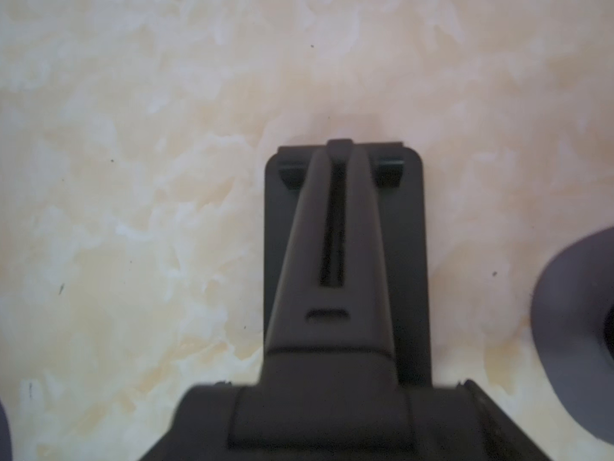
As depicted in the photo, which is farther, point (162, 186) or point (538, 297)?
point (162, 186)

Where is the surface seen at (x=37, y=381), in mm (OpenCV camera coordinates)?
(-131, 70, 159)

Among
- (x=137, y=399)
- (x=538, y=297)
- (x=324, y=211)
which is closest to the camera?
(x=324, y=211)

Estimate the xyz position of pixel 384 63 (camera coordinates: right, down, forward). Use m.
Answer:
(0.038, -0.075, 0.136)

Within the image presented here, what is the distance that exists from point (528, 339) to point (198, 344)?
0.148 metres

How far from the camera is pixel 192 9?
0.161 meters

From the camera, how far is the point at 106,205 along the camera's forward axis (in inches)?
6.31

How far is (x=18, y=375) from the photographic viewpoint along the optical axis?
0.161 metres

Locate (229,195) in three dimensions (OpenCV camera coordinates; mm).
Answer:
(-37, -16, 147)

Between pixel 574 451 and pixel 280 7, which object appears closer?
pixel 574 451

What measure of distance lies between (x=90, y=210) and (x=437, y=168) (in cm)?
17.3

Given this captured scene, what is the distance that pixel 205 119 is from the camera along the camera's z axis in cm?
15.3

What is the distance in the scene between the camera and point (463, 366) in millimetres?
116

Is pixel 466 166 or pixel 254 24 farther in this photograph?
pixel 254 24

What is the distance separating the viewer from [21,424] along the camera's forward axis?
15.8cm

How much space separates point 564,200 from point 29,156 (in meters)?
0.266

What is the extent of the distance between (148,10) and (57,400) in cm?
19.1

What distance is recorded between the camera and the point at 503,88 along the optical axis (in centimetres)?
12.3

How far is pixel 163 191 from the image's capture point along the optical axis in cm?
15.4

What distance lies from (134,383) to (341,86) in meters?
0.166

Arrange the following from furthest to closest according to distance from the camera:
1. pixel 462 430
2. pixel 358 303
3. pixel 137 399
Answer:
pixel 137 399
pixel 358 303
pixel 462 430

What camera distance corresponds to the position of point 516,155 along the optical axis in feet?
0.390

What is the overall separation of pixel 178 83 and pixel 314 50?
0.072 meters
